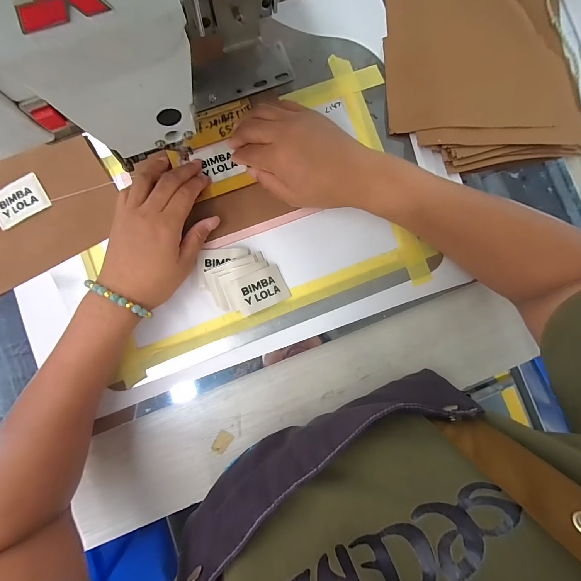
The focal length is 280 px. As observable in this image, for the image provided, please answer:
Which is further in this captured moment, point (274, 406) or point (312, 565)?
point (274, 406)

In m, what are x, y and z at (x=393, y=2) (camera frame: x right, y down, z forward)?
(0.122, -0.342, 0.332)

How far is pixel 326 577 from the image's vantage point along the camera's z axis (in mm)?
161

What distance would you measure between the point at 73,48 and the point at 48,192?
0.235m

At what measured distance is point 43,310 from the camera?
0.985 feet

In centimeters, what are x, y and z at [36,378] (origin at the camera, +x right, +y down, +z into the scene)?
(-21.4, 7.4, 23.5)

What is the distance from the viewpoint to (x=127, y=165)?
0.250 metres

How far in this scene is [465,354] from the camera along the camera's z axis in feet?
1.105

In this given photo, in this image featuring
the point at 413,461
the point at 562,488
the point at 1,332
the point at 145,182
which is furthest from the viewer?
the point at 1,332

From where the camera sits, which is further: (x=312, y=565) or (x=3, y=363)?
(x=3, y=363)

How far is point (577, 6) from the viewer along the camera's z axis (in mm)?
351

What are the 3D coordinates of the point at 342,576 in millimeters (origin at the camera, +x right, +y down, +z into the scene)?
(29, 161, 157)

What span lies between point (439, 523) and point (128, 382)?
11.65 inches

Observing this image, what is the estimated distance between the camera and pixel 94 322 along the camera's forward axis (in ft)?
0.791

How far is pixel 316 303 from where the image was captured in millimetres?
311

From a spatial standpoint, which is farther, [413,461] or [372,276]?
[372,276]

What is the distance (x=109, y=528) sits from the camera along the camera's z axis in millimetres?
307

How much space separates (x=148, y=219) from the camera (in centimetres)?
25.7

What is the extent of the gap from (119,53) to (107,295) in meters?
0.177

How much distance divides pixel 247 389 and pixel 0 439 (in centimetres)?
20.4

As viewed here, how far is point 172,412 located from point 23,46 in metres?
0.315

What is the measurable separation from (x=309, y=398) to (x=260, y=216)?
21.6cm

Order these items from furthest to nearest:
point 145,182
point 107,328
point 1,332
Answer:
point 1,332, point 145,182, point 107,328
